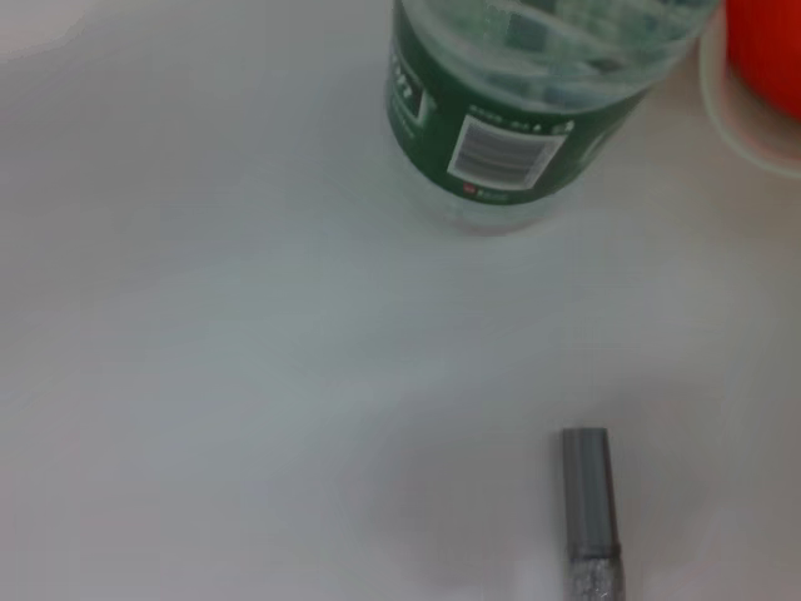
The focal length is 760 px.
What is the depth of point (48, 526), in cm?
19.6
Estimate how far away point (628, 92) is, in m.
0.143
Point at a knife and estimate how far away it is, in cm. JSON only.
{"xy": [588, 502], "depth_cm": 19.4}
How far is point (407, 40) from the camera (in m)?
0.152
